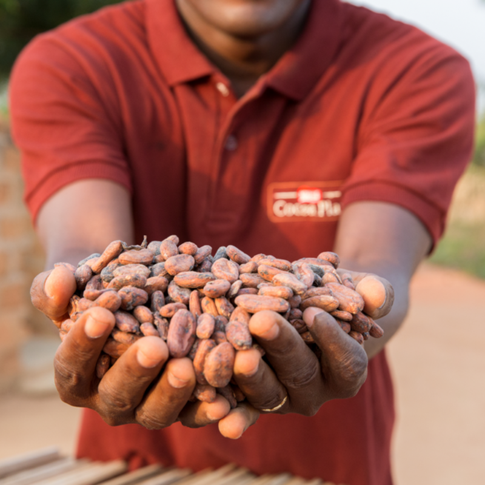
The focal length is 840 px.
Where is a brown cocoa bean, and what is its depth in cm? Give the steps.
Location: (261, 303)
Edges: (234, 301), (289, 305)
Size in pixels = √((289 − 234)² + (305 − 301)²) = 55 px
Real size ≈ 3.1 cm
Distance = focal length × real size / size in pixels = 840 × 3.1 / 55 = 47.3 cm
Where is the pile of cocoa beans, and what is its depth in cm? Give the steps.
Location: (207, 303)
Edges: (71, 298), (362, 305)
Size in pixels = √((362 − 71)² + (305 − 298)²) = 291 px
Real size ≈ 17.0 cm
Distance = focal length × real size / size in pixels = 840 × 17.0 / 291 = 49.1 cm
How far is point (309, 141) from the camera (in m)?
0.703
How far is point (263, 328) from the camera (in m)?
0.448
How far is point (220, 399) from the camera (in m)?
0.464
